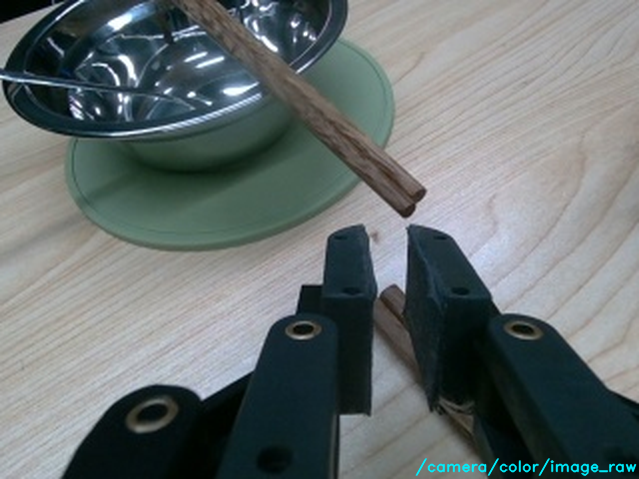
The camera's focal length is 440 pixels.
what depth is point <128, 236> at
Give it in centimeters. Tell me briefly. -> Measured from the camera, point <128, 236> is 18.0 centimetres away.
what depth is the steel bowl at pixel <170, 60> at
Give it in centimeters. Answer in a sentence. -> The camera depth at the steel bowl at pixel <170, 60> is 21.5 centimetres.
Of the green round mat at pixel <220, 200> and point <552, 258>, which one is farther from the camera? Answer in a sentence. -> Depth comparison of point <552, 258> and the green round mat at pixel <220, 200>: the farther is the green round mat at pixel <220, 200>.
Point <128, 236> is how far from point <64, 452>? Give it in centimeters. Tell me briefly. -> The distance of point <64, 452> from point <128, 236> is about 8.0 centimetres.
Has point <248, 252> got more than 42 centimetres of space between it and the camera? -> no
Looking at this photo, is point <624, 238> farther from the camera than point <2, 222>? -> no
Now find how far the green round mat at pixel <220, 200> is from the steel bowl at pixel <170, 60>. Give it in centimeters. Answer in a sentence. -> Measured point to point, the steel bowl at pixel <170, 60> and the green round mat at pixel <220, 200> are 8.4 centimetres apart.
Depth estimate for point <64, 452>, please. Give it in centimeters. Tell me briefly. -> The camera is separated from point <64, 452> by 13.6 centimetres.
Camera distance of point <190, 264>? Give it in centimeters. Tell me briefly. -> The camera's distance to point <190, 264> comes out to 17.1 centimetres.
